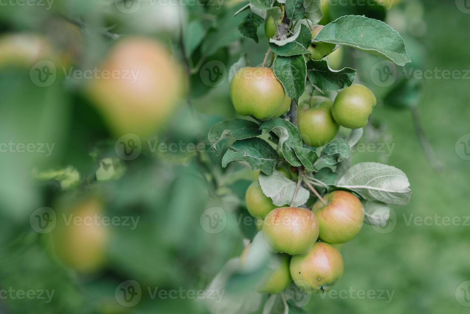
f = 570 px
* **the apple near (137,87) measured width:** 6.2 centimetres
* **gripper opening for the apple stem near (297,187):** 0.3 centimetres
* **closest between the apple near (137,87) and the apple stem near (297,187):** the apple
